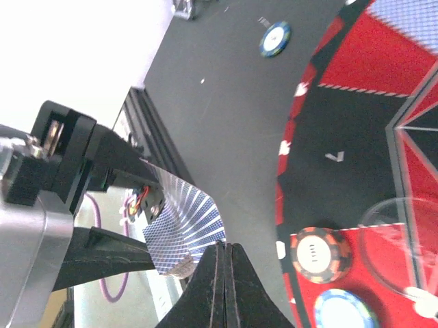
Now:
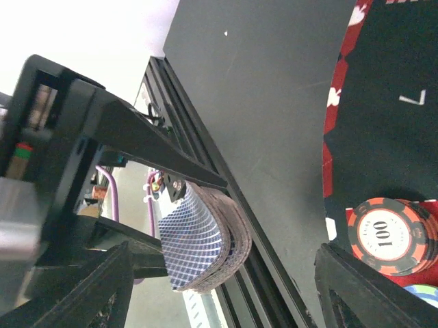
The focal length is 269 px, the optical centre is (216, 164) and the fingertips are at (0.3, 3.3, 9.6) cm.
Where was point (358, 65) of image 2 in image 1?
[302, 126]
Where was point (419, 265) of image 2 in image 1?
[336, 275]
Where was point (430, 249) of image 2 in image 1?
[342, 263]
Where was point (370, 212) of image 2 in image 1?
[306, 237]
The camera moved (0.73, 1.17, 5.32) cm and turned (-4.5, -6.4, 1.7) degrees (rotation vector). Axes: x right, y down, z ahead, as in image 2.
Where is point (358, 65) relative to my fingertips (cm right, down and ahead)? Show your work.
In image 1: (302, 126)
Lens distortion: small
Without the rotation = (302, 126) rotated by (4.5, 6.4, -1.7) degrees = (337, 99)
Disparity in y = 99 - 65 = 34 px
Pixels from centre = 99 - 164 = -65 px
Depth = (focal length * move down - pixels from centre * move ahead) / disparity = (269 * 1.17 - (-65) * 5.32) / 34 = (314.73 - (-345.8)) / 34 = 660.53 / 34 = 19.4 cm
Right of the camera ≈ 10.4 cm
Down from the camera ≈ -7.3 cm
Offset = (right, down, depth) - fingertips = (10.4, -7.3, 19.4) - (0.3, 3.3, 9.6) = (10.1, -10.6, 9.8) cm
Between the fingers? no
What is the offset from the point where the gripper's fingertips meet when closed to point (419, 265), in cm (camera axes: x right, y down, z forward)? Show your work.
In image 1: (336, 275)
Lens distortion: small
Without the rotation = (336, 275) rotated by (4.5, 6.4, -1.7) degrees = (373, 253)
Disparity in x = 373 - 419 = -46 px
Pixels from centre = 373 - 216 = 157 px
Depth = (focal length * move right - pixels from centre * move ahead) / disparity = (269 * 0.73 - 157 * 5.32) / (-46) = (196.37 - 835.24) / (-46) = -638.87 / (-46) = 13.9 cm
Right of the camera ≈ 10.7 cm
Down from the camera ≈ 5.3 cm
Offset = (right, down, depth) - fingertips = (10.7, 5.3, 13.9) - (0.3, 3.3, 9.6) = (10.4, 2.0, 4.3) cm
Between the fingers? no
